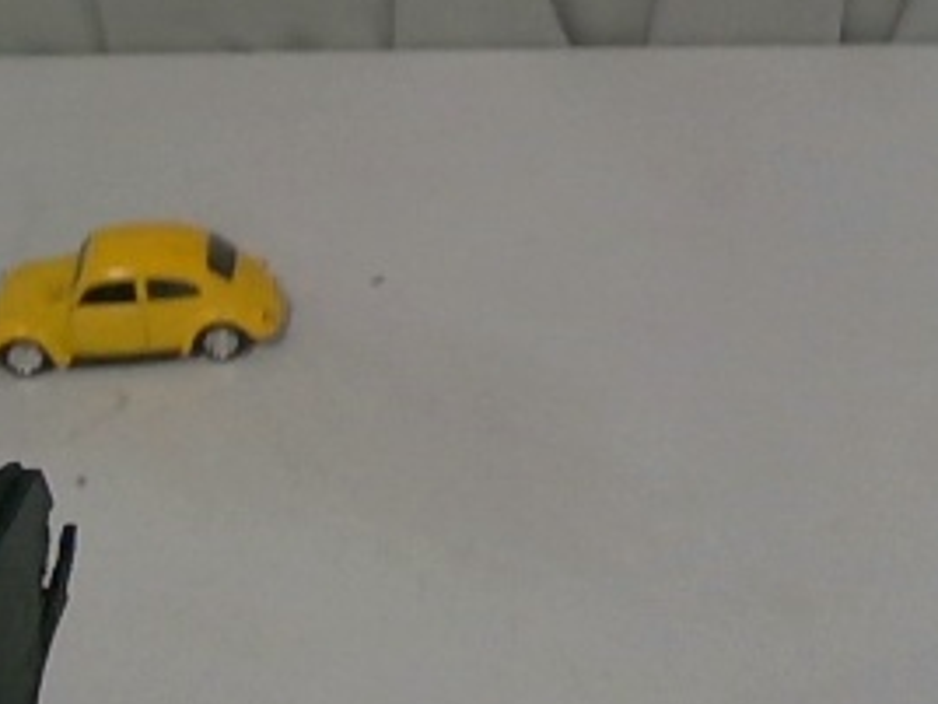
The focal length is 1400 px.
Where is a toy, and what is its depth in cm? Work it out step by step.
Position in the image: (145, 292)
Edge pixels: (127, 225), (138, 354)
Span in pixels = sqrt((138 - 127)^2 + (354 - 225)^2) = 129 px
True span ≈ 4.6 cm
Distance = focal length * true span / span in pixels = 1400 * 4.6 / 129 = 49.9 cm
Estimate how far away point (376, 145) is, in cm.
65.5
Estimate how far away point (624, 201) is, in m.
0.608
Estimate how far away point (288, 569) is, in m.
0.430
